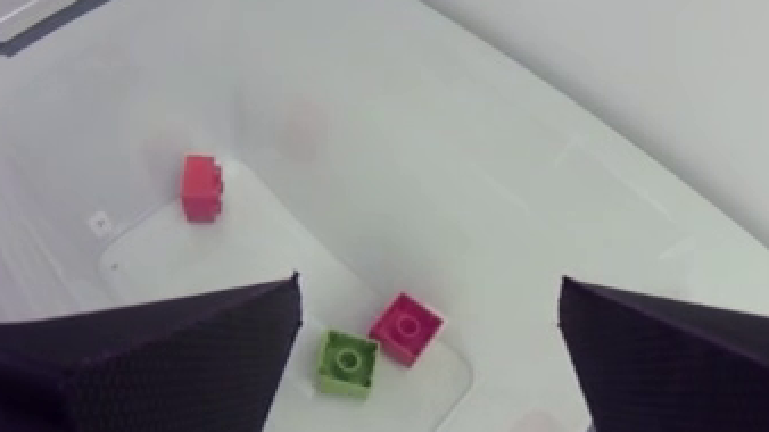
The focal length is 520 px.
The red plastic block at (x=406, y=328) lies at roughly 29 cm from the camera.
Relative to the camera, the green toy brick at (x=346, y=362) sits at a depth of 27 cm.
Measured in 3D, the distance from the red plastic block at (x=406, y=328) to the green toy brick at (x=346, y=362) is 4 cm.
